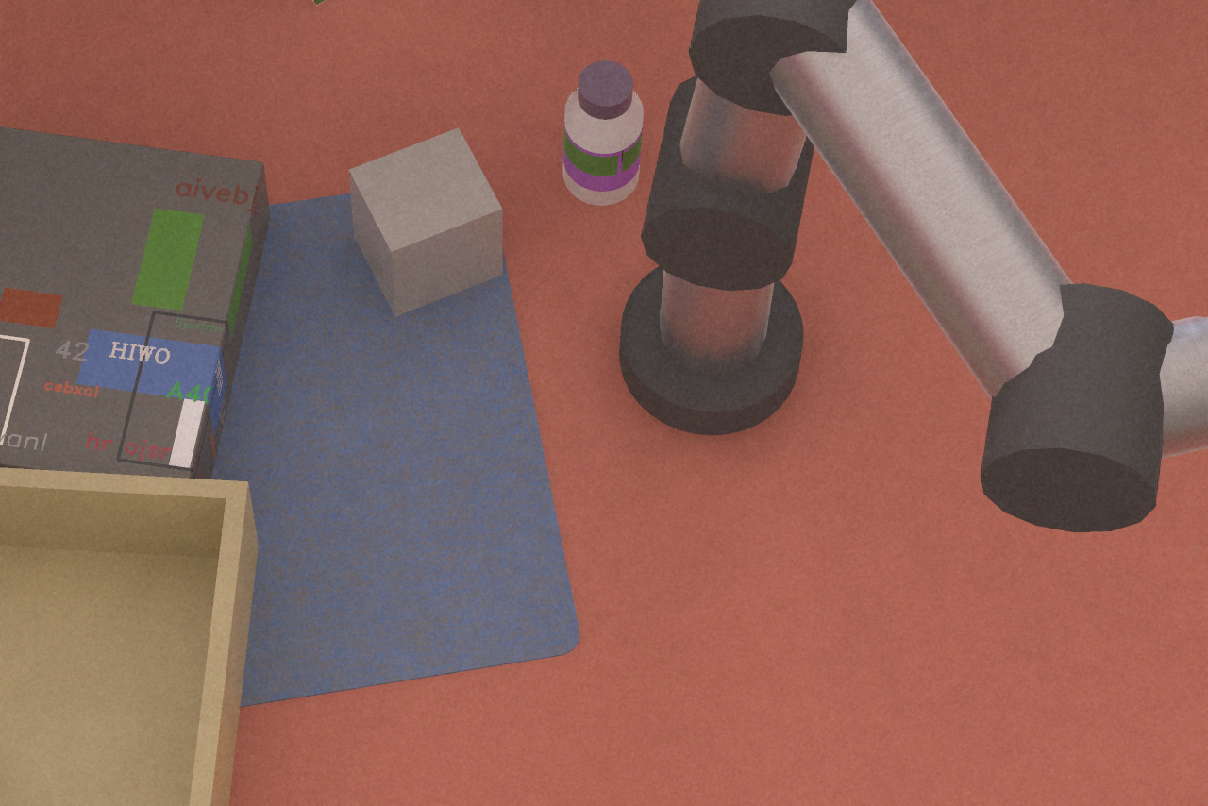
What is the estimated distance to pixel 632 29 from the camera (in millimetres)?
1814

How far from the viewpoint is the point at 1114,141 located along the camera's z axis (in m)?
1.787

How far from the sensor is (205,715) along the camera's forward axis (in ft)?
4.990

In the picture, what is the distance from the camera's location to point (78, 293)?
165.0cm

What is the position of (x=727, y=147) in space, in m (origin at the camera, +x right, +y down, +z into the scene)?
(0.058, -0.121, 1.475)

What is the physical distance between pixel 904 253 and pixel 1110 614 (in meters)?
0.360

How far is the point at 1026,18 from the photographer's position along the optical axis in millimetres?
1826

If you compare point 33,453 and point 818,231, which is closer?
point 33,453

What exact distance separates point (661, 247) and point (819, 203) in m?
0.244

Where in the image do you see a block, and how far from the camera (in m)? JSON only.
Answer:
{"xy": [427, 222], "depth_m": 1.665}

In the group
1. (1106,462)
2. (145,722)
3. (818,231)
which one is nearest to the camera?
(1106,462)

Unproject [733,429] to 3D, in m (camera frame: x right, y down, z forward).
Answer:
(0.070, 0.015, 1.682)

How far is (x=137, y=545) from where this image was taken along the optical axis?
163.2 centimetres

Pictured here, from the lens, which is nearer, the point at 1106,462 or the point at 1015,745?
the point at 1106,462

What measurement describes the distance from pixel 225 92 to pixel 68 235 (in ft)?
0.537

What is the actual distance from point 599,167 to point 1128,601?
0.374 metres

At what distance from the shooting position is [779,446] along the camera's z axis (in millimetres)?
1687

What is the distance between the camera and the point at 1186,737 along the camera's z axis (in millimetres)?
1613
